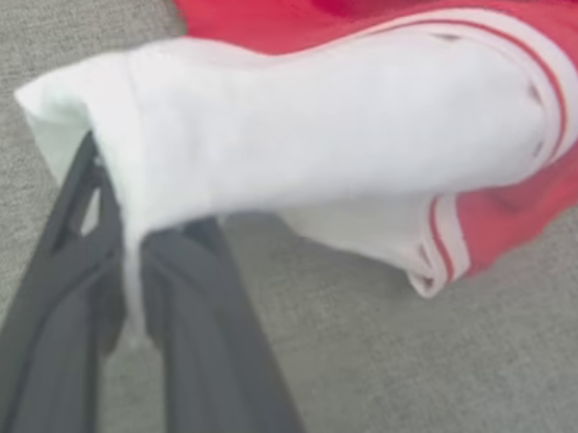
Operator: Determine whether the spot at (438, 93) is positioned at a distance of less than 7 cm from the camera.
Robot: Nope
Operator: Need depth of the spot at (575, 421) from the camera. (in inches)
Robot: 7.8
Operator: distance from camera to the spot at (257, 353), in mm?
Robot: 70
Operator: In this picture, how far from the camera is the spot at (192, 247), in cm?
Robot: 8.0
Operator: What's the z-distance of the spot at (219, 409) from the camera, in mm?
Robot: 65
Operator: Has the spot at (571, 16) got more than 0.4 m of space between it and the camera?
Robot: Nope
